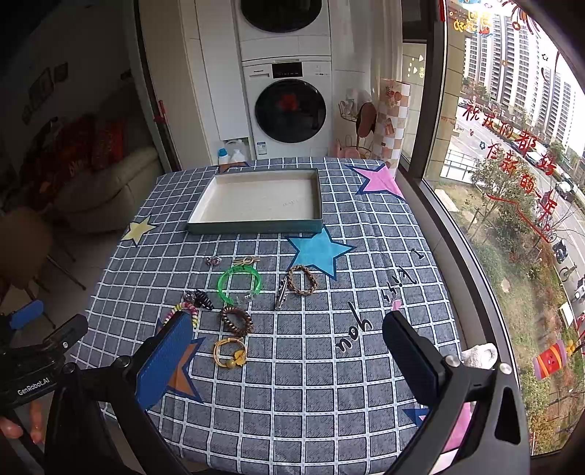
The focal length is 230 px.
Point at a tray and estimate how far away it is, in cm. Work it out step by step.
Pixel: (259, 200)
Opposite edges: (197, 202), (321, 200)
Apparent size = sqrt((321 - 197)**2 + (202 - 200)**2) = 124 px
Actual size ~ 30.6 cm
Depth = focal length * actual size / apparent size = 230 * 30.6 / 124 = 56.8 cm
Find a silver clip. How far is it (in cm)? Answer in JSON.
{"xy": [281, 296], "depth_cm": 35.9}
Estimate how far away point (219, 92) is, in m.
1.26
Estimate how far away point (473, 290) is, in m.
0.72
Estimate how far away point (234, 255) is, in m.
0.43
